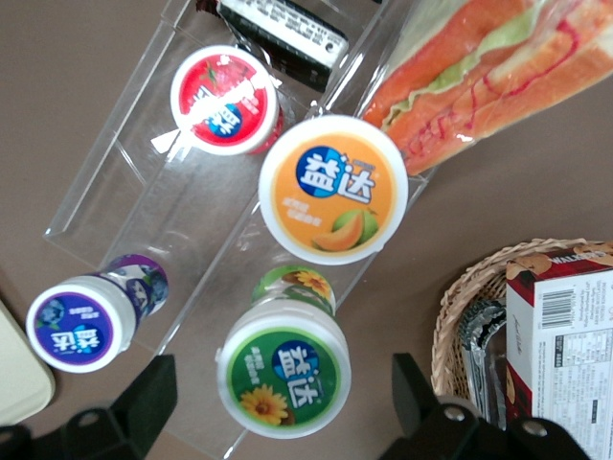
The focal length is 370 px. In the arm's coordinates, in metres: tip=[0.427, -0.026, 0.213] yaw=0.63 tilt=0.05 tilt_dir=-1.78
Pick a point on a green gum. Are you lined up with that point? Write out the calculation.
Green gum: at (285, 378)
Spot straight below the gripper: (287, 357)
Offset right in the picture ≈ 0.000 m
Offset up in the picture ≈ -0.004 m
Picture right, in the arm's axes = (cos(yaw), sin(yaw)) = (cos(0.63), sin(0.63)) = (0.808, 0.589)
Picture up, in the arm's axes = (-sin(yaw), cos(yaw)) = (-0.589, 0.808)
Move = offset right × picture right + offset up × picture up = 0.000 × (0.808, 0.589) + (-0.004) × (-0.589, 0.808) = (0.002, -0.003) m
Goal = tip + move = (0.427, -0.026) + (0.002, -0.003) = (0.429, -0.029) m
Distance to move = √(0.002² + (-0.003)²) = 0.004 m
Lined up (within 0.02 m)? 0.004 < 0.02, so yes
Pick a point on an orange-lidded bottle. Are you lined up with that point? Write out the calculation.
Orange-lidded bottle: at (332, 183)
Spot straight below the gripper: (287, 357)
Offset right in the picture ≈ 0.020 m
Offset up in the picture ≈ 0.073 m
Picture right, in the arm's axes = (cos(yaw), sin(yaw)) = (cos(0.63), sin(0.63)) = (0.808, 0.589)
Picture up, in the arm's axes = (-sin(yaw), cos(yaw)) = (-0.589, 0.808)
Move = offset right × picture right + offset up × picture up = 0.020 × (0.808, 0.589) + 0.073 × (-0.589, 0.808) = (-0.027, 0.071) m
Goal = tip + move = (0.427, -0.026) + (-0.027, 0.071) = (0.400, 0.045) m
Distance to move = √((-0.027)² + 0.071²) = 0.076 m
Lined up (within 0.02 m)? 0.076 ≥ 0.02, so no
